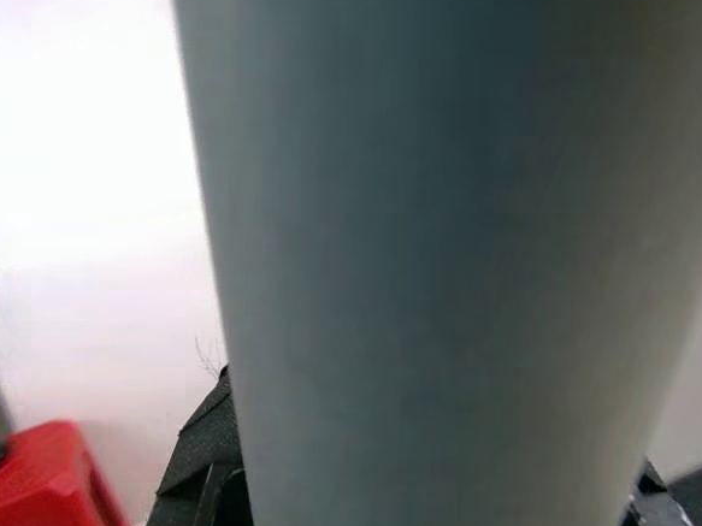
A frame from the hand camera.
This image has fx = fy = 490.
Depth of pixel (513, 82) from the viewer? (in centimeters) about 3.6 cm
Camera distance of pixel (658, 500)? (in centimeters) about 6.5 cm
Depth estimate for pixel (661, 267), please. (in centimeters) about 4.4 cm
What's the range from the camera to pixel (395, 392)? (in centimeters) about 4.7 cm
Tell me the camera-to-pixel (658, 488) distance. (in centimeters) about 6.6 cm
